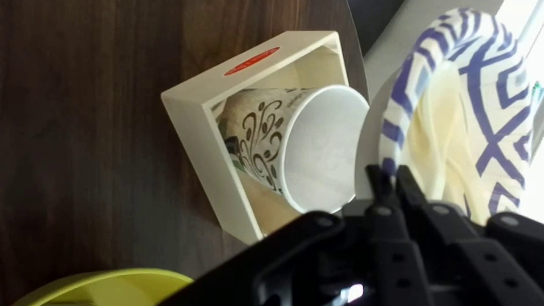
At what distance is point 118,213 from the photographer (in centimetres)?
32.0

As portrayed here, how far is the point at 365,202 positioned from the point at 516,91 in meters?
0.124

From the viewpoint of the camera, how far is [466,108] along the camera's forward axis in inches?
8.01

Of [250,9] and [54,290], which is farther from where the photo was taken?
[250,9]

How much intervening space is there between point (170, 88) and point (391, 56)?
1.119 metres

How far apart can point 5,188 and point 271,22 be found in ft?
0.764

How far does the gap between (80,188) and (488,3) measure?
123.9 cm

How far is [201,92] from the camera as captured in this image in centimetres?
29.6

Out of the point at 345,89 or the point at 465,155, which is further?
the point at 345,89

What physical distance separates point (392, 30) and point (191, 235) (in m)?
1.200

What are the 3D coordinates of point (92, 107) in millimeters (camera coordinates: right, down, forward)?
(-120, -31, 293)

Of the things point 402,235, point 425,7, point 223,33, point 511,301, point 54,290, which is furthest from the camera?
point 425,7

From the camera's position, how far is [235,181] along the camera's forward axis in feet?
0.987

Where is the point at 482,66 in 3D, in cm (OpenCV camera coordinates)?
(10.3, -4.2, 19.7)

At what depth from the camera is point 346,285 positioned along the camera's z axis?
12.3cm

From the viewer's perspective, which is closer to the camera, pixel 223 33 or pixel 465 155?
pixel 465 155

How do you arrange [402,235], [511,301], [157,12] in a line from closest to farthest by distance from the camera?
1. [511,301]
2. [402,235]
3. [157,12]

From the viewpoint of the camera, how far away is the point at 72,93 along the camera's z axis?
284mm

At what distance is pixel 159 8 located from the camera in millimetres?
306

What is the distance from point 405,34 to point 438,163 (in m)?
1.247

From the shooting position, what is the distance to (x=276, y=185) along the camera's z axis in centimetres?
26.8

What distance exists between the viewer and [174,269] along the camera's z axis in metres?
0.361

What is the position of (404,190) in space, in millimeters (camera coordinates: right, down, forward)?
(46, 13, 141)
